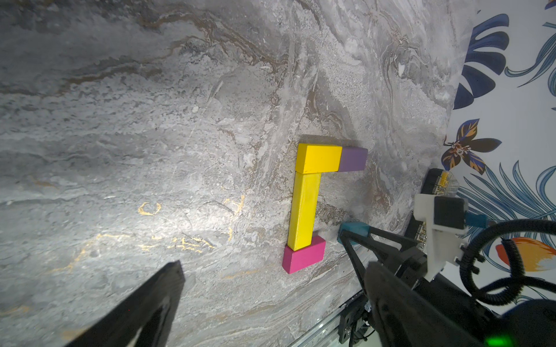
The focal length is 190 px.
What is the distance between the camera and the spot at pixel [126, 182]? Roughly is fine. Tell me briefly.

13cm or so.

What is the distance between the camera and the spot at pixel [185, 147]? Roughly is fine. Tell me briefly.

15cm or so.

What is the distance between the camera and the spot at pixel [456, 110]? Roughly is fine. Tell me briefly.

52cm or so.

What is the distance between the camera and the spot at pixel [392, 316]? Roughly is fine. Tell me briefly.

8cm or so.

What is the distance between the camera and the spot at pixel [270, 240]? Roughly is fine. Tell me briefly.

22cm or so.

